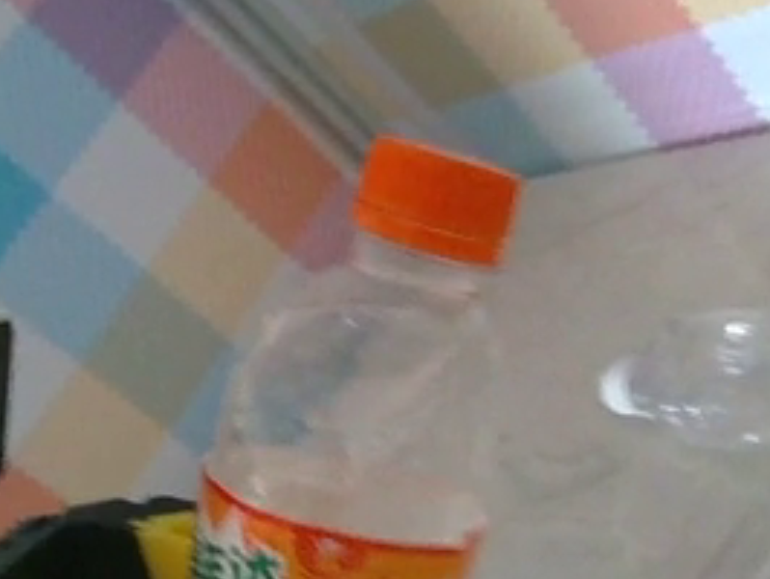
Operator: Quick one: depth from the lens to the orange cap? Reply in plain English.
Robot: From the viewpoint of this photo, the orange cap is 8.2 inches away.
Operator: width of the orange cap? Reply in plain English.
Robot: Edge to edge, the orange cap spans 0.7 inches.
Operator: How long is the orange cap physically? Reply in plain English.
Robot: The true length of the orange cap, not its pixel size, is 1.1 inches.
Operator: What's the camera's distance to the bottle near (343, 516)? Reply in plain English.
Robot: From the look of it, the bottle near (343, 516) is 8.3 inches from the camera.
